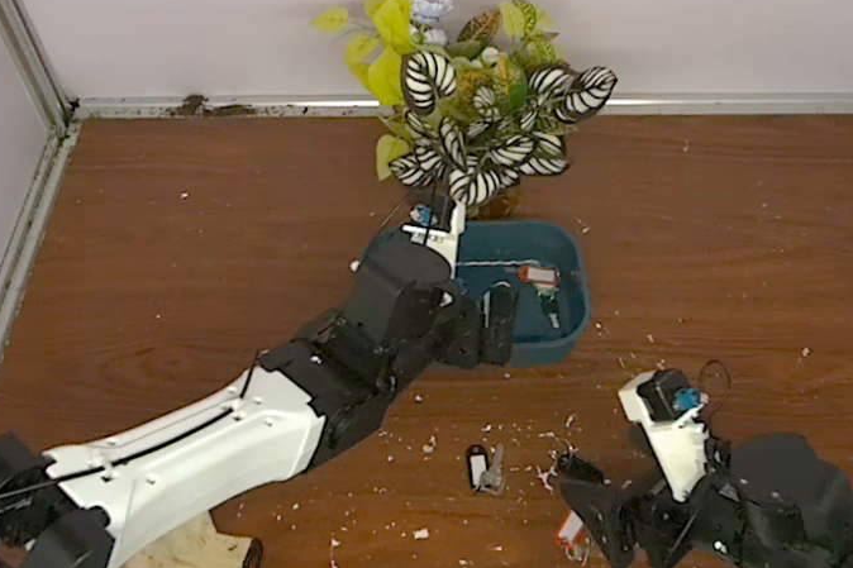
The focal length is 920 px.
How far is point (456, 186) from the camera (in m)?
0.884
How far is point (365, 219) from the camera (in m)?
1.124
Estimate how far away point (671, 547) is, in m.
0.696
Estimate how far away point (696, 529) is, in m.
0.671
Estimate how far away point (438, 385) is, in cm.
97.9
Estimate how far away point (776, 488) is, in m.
0.589
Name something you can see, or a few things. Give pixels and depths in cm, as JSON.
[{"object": "black tag key", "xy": [484, 469], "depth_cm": 91.4}]
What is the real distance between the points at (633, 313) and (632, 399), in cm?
35.0
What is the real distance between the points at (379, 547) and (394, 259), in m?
0.351
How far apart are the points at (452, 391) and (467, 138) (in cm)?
27.7
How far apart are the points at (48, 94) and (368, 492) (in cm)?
70.7
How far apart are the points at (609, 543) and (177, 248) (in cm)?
64.7
